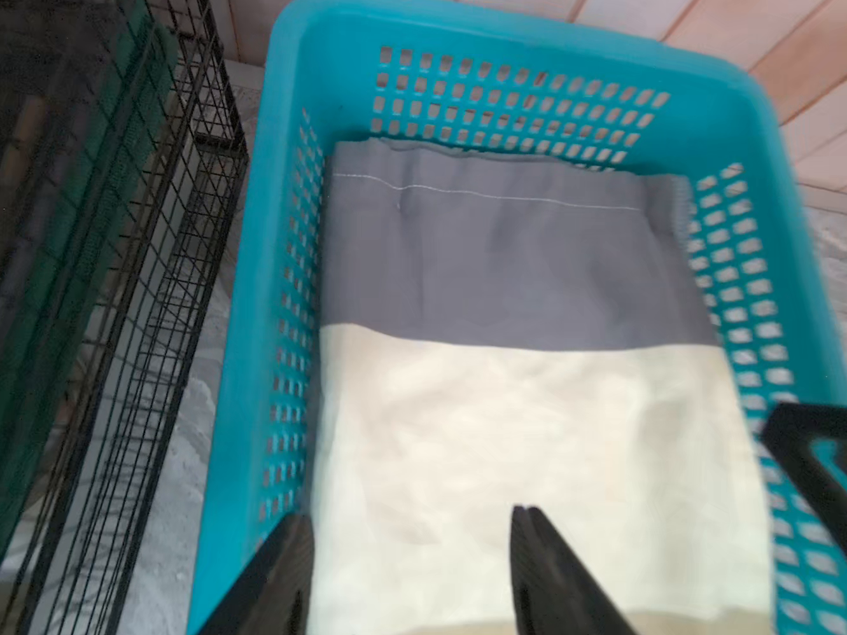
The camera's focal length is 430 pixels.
Which side of the fingers is the basket seen at (x=424, y=70) on, and how far over? [m]
Answer:
Right: 0.005 m
up or down, gripper frame, gripper line to the basket seen at (x=424, y=70), how far
[m]
Answer:
Up: 0.079 m
the depth at the basket seen at (x=424, y=70)? [m]
Answer:
~0.208 m
